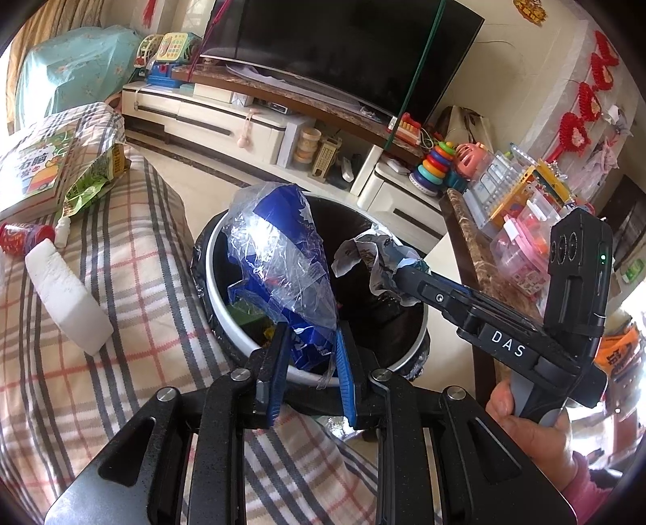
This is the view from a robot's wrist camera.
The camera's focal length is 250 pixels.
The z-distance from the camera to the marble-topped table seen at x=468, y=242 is 20 inches.
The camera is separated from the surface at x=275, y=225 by 5 inches.
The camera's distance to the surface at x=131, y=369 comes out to 5 inches.
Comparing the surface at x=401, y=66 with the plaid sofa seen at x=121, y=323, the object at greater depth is the surface at x=401, y=66.
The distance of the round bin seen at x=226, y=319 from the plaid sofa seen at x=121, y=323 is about 3 inches.
